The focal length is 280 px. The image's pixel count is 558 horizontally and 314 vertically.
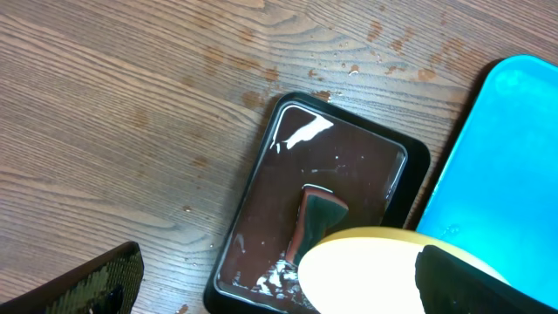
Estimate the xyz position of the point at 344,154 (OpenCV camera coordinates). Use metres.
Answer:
(0.079, -0.003, 0.345)

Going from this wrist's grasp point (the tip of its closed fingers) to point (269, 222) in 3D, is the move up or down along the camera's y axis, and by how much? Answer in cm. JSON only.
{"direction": "down", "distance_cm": 4.7}

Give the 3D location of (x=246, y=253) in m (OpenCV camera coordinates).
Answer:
(-0.042, 0.119, 0.351)

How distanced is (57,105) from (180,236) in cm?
20.5

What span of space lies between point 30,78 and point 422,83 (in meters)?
0.455

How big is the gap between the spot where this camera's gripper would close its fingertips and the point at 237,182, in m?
0.253

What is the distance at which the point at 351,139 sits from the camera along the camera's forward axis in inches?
13.52

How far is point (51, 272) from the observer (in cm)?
33.9

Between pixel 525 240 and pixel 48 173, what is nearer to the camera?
pixel 48 173

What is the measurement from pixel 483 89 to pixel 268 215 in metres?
0.303

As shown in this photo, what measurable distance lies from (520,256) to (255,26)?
45.8 cm

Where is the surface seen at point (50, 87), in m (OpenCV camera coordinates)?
(-0.259, -0.079, 0.316)

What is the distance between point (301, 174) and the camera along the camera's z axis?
34.5cm

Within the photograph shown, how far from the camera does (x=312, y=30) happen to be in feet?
1.083

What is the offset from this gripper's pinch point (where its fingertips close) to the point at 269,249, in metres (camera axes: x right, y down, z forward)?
(-0.012, 0.081, 0.257)

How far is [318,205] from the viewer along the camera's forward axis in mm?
328

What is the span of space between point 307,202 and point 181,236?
0.522 feet

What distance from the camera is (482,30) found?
1.129 ft

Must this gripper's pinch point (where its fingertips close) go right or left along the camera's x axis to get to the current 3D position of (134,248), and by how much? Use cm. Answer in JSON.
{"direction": "left", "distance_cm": 4.6}

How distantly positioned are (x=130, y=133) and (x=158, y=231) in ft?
0.398

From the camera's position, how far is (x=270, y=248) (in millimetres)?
352

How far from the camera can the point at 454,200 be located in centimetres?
36.4

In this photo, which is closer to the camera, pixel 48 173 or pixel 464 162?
pixel 48 173

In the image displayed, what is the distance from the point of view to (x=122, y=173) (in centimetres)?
33.2

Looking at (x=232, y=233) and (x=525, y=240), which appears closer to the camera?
(x=232, y=233)
